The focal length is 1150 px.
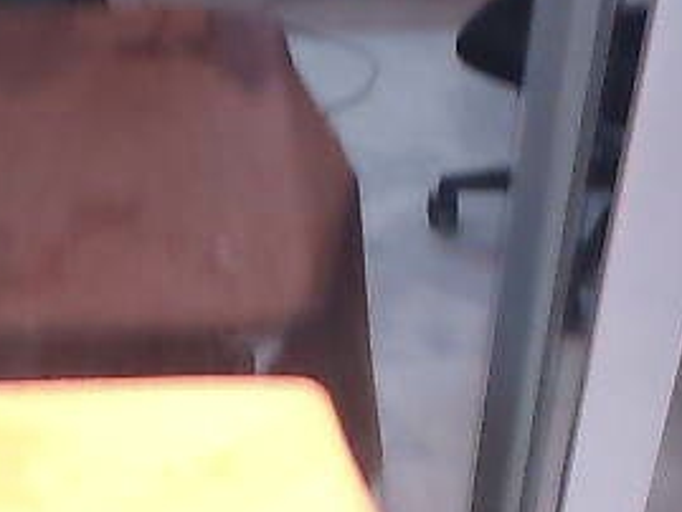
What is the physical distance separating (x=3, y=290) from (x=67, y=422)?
12.5 cm

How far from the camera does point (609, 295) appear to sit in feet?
1.493

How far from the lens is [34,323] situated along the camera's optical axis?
54.3 centimetres

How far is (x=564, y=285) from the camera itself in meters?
0.579

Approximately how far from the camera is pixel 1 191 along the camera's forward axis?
26.09 inches

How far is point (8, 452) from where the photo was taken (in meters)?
0.449

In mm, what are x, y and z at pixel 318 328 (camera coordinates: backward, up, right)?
(-565, -35, -11)

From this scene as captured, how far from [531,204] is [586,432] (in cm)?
12.9

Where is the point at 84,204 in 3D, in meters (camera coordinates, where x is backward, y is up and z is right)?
(-0.655, 0.030, -0.147)

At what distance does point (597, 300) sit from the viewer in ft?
1.509

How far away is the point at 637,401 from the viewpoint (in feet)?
1.560

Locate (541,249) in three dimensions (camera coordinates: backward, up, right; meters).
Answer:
(-0.573, 0.003, 0.096)

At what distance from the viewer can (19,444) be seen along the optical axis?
0.454 meters

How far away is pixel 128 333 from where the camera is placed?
541mm
